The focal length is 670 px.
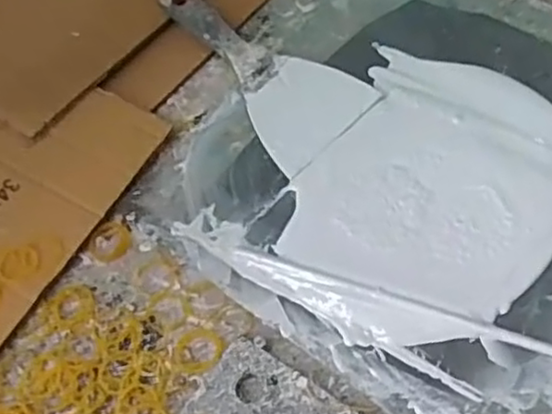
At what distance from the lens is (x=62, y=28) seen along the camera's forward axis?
1.942 ft

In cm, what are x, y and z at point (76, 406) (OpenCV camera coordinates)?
(-12.9, 12.9, 45.0)

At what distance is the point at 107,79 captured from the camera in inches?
22.25

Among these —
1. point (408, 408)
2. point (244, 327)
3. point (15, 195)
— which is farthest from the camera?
point (15, 195)

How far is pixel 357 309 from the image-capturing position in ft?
1.439

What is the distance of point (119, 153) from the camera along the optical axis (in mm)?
533

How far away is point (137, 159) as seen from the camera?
0.530 metres

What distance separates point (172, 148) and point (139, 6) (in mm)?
147

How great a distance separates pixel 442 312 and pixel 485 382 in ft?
0.167

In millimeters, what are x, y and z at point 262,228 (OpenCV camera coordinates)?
(-10, 16, 484)

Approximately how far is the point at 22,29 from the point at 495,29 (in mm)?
398

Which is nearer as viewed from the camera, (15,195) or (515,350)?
(515,350)

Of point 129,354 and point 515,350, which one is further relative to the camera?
point 129,354

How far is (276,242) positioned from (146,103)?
171mm

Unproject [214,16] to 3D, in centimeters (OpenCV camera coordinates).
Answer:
(-4.9, -15.5, 55.3)

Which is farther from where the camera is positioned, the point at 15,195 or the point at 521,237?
the point at 15,195

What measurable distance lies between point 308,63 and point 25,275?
0.262 metres

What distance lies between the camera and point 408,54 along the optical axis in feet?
1.754

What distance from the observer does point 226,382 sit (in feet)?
1.426

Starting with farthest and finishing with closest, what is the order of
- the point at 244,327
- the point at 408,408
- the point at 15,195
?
1. the point at 15,195
2. the point at 244,327
3. the point at 408,408

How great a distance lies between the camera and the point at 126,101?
1.826 feet

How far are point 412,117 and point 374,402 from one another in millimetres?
214

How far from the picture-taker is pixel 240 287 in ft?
1.525
